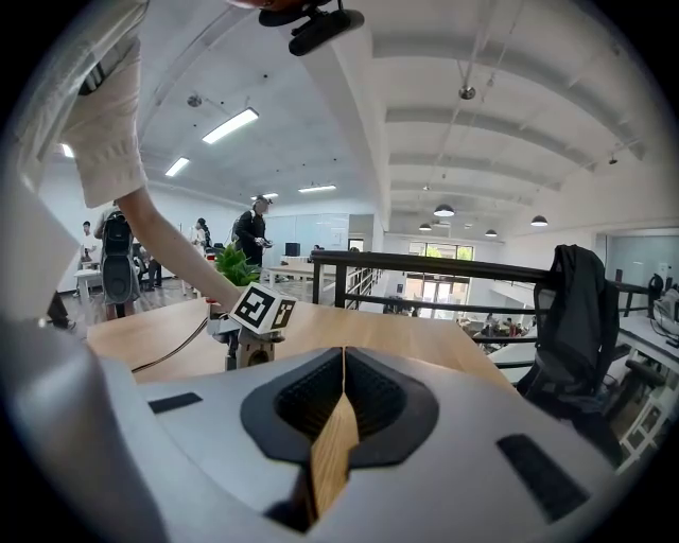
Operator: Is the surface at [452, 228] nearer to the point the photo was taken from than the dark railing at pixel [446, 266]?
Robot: Nope
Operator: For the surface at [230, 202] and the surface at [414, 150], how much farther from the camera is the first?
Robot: 2.29 metres
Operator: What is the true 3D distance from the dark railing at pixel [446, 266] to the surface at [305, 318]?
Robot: 0.74 metres
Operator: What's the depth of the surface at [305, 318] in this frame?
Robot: 0.66 metres
